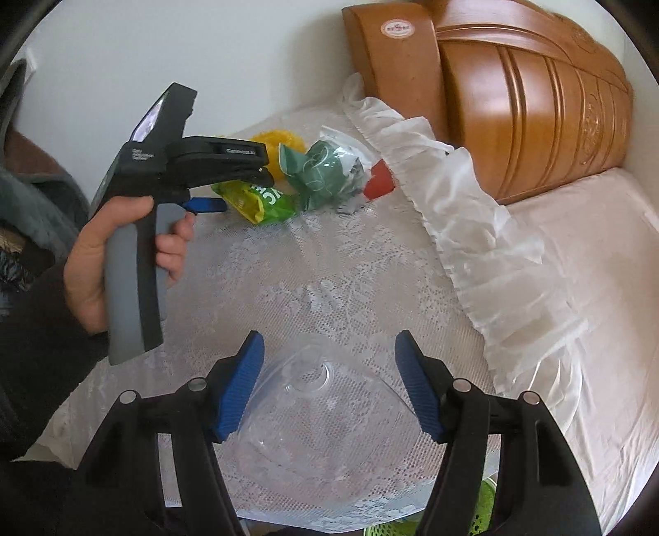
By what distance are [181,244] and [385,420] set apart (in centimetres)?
19.0

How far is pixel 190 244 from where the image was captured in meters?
0.285

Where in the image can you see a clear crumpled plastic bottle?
(325, 424)

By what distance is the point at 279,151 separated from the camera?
0.239 m

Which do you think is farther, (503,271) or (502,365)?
(503,271)

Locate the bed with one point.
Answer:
[597, 288]

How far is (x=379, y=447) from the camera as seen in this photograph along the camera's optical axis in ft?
0.464

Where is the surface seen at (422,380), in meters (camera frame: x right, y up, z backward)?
(0.033, -0.038, -0.079)

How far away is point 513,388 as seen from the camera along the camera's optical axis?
0.132 m

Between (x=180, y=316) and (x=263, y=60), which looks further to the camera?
(x=263, y=60)

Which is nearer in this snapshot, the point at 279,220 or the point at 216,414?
the point at 216,414

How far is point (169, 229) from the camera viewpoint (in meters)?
0.154

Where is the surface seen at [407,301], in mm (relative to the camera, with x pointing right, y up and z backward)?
(61, -23, -192)

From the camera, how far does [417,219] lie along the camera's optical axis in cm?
22.8

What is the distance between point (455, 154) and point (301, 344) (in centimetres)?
24.8

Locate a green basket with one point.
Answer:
[486, 515]

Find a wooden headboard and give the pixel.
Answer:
(535, 103)

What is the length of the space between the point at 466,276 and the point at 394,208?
9.8 cm

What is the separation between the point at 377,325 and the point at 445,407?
123mm

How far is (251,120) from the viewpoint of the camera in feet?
1.431

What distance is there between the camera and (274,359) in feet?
0.628
